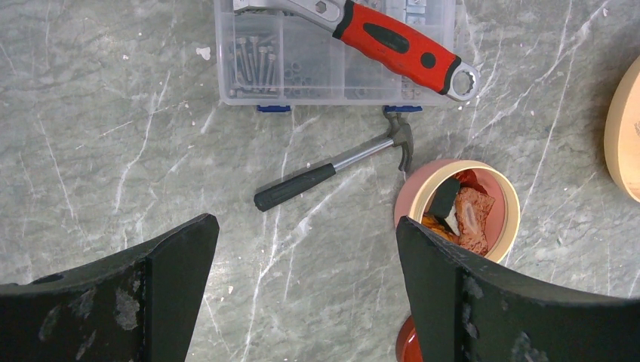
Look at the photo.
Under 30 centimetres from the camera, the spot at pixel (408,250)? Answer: Yes.
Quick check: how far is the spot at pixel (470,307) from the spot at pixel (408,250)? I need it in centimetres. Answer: 5.1 centimetres.
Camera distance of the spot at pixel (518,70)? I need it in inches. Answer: 13.9 inches.
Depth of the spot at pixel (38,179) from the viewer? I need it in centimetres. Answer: 27.0 centimetres.
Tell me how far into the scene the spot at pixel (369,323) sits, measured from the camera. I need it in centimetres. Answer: 36.2 centimetres.
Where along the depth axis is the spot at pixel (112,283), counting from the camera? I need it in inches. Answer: 2.9 inches.
